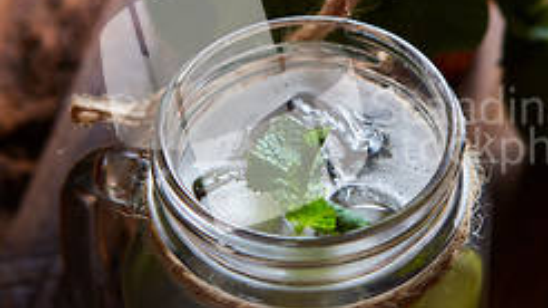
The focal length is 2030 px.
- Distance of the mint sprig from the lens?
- 44.1 cm
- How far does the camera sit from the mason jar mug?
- 43.5 cm
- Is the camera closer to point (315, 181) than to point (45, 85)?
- Yes
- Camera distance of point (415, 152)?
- 46.2 cm
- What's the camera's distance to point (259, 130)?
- 46.2 cm
